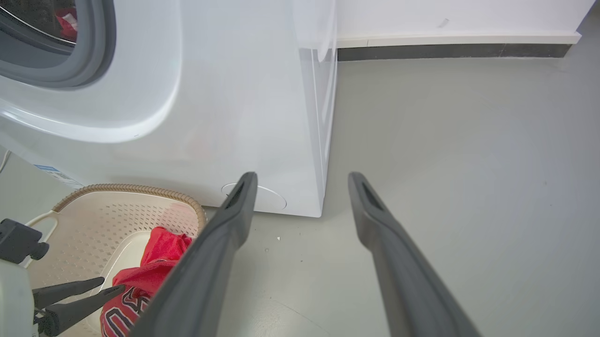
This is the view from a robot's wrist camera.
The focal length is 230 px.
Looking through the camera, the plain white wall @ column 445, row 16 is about 61.9 cm away.
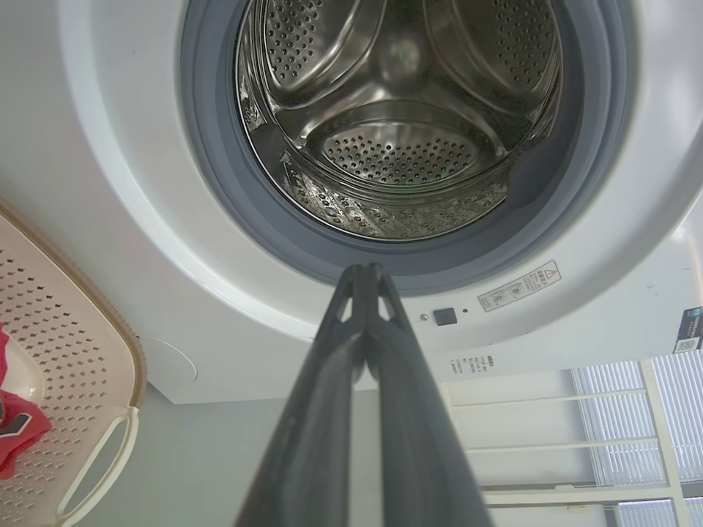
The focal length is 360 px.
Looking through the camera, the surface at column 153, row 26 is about 26.0 cm away.
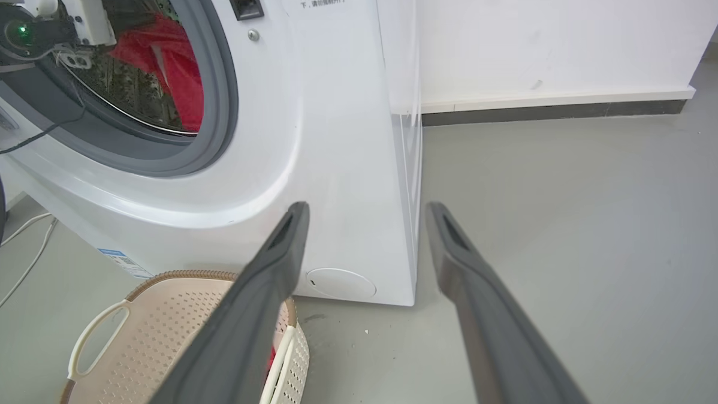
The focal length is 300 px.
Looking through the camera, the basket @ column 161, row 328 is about 50.6 cm away.
